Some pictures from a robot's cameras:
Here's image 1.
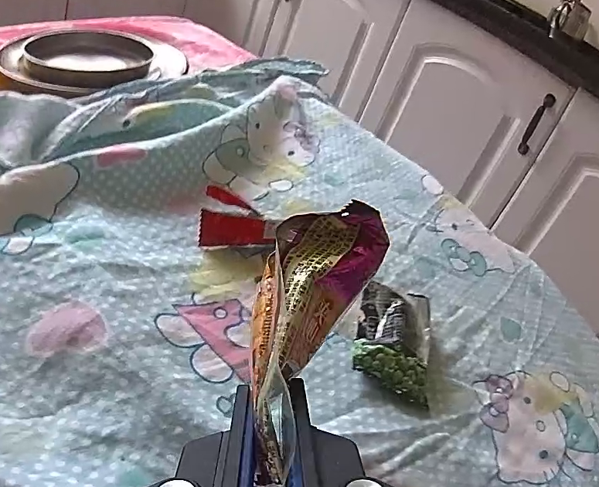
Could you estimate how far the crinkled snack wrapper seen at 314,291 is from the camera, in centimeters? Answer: approx. 11.8 centimetres
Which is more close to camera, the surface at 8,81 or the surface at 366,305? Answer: the surface at 366,305
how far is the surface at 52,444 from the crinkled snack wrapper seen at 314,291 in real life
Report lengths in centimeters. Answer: approx. 12.8 centimetres
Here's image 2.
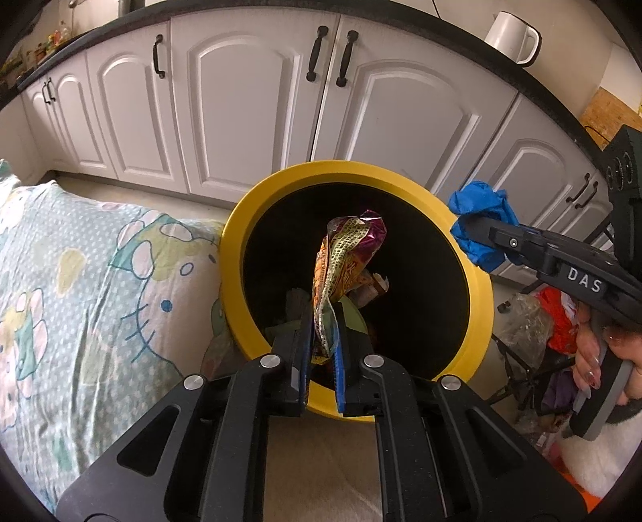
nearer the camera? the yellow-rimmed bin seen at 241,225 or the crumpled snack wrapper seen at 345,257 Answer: the crumpled snack wrapper
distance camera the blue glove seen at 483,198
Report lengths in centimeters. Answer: approx. 13.9 centimetres
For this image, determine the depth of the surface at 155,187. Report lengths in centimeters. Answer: approx. 78.7 centimetres
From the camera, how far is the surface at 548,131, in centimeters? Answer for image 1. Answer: approx. 76.8 centimetres
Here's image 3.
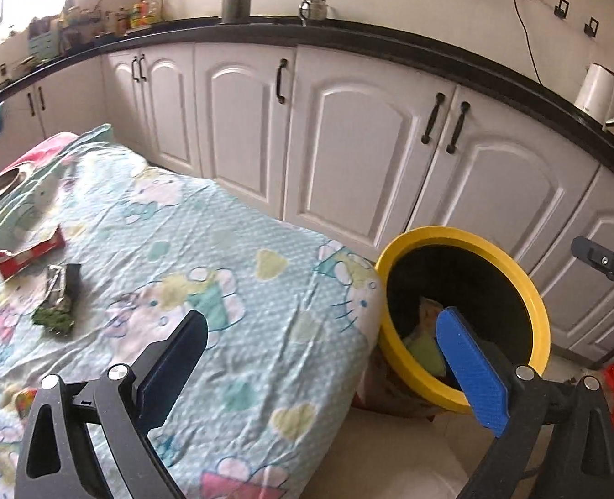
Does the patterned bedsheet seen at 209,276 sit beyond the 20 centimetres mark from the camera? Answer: yep
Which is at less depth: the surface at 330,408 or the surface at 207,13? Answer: the surface at 330,408
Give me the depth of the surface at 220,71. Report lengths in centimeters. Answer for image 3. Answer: approx. 72.0 centimetres
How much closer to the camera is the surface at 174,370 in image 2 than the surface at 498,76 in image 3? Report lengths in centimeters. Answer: 29.0 centimetres
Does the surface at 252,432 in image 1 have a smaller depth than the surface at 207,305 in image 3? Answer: yep
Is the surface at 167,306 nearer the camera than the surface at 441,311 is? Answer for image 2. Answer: yep
